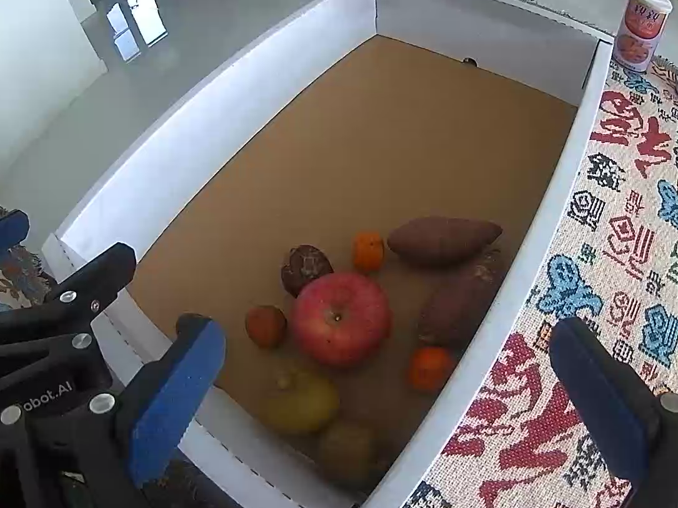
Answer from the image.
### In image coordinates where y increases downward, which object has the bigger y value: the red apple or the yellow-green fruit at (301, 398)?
the yellow-green fruit

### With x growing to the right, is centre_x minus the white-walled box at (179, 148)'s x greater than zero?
yes

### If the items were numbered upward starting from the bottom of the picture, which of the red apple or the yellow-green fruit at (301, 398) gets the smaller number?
the yellow-green fruit

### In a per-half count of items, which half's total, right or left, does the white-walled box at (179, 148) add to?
left

